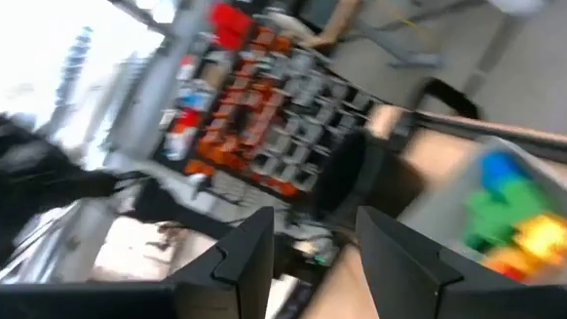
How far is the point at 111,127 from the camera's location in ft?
13.062

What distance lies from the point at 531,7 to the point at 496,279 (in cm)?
223.0

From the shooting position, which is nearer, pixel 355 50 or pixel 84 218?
pixel 355 50

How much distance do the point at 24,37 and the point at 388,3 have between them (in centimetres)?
346.4

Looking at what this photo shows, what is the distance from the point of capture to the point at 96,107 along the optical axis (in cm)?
388.4

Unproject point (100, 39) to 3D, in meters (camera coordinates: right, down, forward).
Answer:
(-2.000, -1.312, 3.460)

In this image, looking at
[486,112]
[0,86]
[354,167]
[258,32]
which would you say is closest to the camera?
[354,167]

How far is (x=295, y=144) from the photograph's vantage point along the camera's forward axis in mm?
2297

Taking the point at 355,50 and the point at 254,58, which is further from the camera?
the point at 355,50

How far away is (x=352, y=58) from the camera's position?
3.766m

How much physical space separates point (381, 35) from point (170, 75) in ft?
8.291

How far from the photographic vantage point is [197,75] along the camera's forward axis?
2167mm

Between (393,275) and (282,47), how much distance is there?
2.177 m

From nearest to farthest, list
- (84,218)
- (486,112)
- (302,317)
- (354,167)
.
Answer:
(354,167) → (302,317) → (486,112) → (84,218)

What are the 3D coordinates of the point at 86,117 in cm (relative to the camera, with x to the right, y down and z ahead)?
(-244.8, -51.9, 390.8)

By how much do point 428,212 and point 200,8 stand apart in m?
3.809

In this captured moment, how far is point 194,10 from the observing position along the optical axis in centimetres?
357.8

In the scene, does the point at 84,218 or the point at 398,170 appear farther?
the point at 84,218

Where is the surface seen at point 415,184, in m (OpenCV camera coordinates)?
(0.194, 0.037, 0.461)

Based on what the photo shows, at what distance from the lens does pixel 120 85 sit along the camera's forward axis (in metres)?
3.818

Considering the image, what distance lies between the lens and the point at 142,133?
13.254 feet

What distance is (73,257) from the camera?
14.885ft

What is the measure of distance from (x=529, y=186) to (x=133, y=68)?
4.161m
